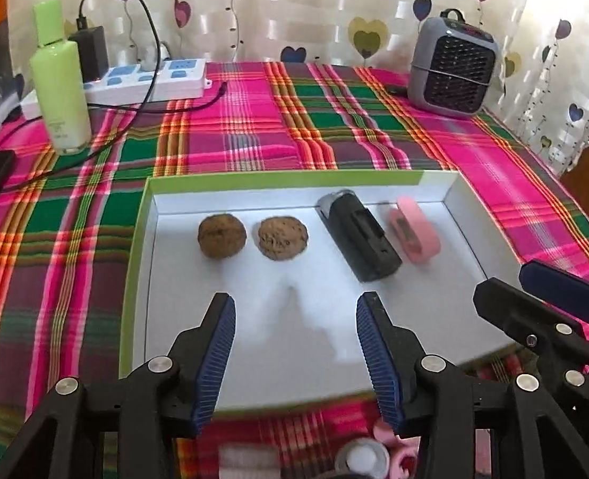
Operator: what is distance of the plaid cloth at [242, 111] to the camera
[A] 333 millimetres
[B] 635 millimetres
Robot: [A]
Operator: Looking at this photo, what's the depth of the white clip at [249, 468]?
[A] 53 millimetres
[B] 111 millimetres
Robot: [B]
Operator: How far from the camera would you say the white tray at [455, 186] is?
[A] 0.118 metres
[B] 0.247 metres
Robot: [B]
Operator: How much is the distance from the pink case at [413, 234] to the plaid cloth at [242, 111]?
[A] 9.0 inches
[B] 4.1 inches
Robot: [A]
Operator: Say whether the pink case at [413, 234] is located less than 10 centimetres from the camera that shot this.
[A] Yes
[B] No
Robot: [B]
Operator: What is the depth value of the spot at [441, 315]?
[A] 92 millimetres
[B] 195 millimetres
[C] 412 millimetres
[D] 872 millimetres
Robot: [B]
